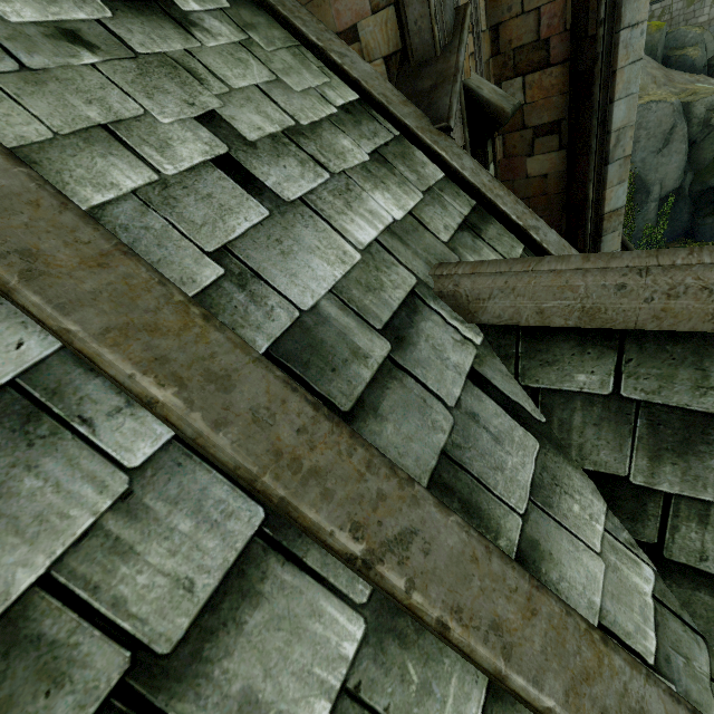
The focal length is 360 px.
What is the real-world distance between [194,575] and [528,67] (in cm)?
891

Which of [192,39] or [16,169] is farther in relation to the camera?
[192,39]

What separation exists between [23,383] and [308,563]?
1605mm

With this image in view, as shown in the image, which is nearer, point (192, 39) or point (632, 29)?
point (192, 39)

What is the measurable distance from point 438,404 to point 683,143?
86.2 ft

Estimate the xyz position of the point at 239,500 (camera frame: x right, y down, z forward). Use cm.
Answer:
(-60, 73, 182)

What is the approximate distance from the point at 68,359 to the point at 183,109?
2286 millimetres

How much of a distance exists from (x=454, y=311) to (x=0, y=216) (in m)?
3.07

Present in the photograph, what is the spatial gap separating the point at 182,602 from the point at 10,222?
2032 mm

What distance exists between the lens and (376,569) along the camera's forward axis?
1.83 metres

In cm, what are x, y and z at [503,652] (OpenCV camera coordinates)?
(79, 160, 193)

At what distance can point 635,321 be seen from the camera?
2.55 metres

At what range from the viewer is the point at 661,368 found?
8.52ft

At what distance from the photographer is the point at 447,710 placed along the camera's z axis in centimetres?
182

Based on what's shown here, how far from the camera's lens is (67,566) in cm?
144

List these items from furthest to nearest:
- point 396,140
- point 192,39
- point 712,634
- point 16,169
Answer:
point 396,140
point 192,39
point 712,634
point 16,169

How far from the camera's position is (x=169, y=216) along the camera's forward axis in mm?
2363

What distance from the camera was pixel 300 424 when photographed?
2.00 meters

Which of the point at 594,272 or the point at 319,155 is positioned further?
the point at 319,155

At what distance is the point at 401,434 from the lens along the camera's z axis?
2.42 metres

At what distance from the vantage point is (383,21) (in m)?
4.87

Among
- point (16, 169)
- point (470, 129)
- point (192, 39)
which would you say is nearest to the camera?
point (16, 169)

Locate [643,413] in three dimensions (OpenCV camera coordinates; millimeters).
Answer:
(2182, 430, 2723)
